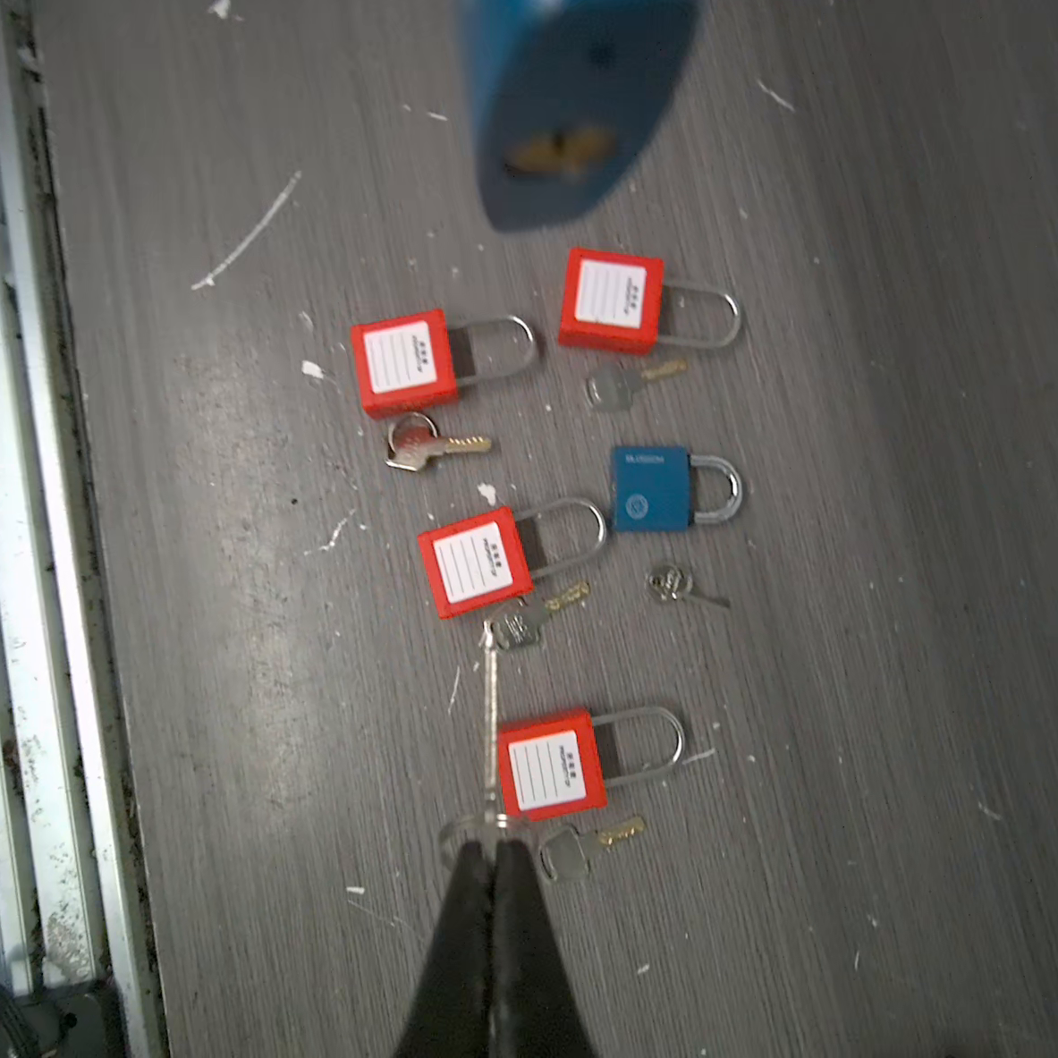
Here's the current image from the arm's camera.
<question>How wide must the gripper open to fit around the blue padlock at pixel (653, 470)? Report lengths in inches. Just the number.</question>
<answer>1.4</answer>
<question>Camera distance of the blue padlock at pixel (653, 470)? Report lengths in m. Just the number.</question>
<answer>0.281</answer>
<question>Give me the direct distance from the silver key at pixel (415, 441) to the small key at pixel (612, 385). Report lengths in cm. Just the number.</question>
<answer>10.1</answer>
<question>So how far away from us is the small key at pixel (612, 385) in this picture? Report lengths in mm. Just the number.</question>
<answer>298</answer>
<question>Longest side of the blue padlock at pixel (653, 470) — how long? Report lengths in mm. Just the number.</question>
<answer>64</answer>
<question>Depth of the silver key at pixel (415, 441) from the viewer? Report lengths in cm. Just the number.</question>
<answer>29.4</answer>
